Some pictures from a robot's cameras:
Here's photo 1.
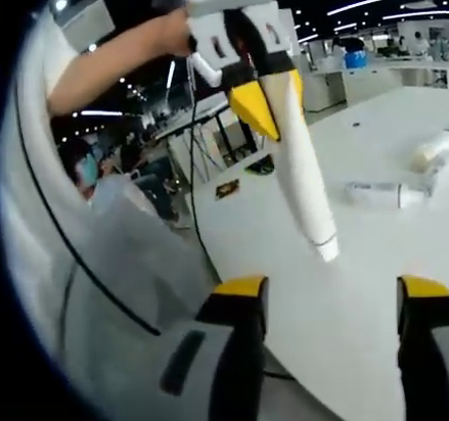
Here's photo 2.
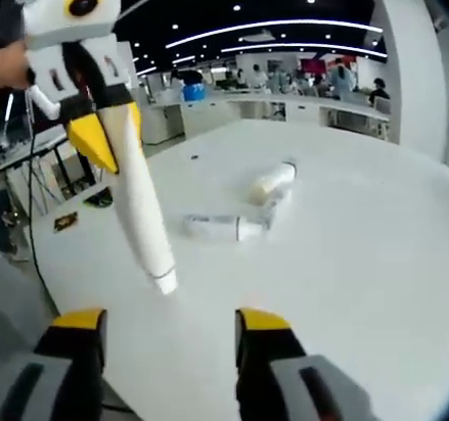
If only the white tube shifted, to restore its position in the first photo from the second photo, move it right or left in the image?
Right
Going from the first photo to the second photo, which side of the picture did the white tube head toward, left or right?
Left
